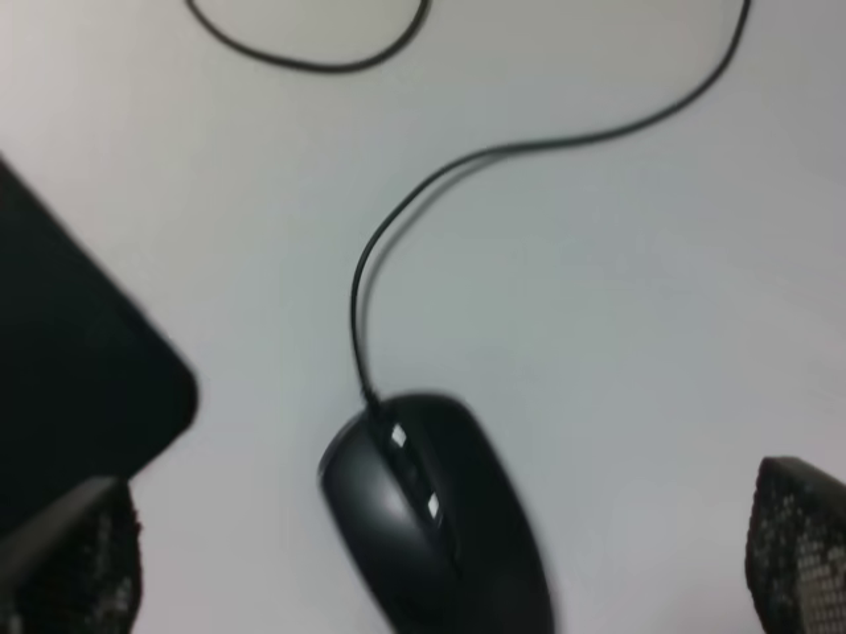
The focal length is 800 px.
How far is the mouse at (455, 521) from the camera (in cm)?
25.7
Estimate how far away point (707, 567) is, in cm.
30.9
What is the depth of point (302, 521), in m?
0.28
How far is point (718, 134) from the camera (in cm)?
30.7
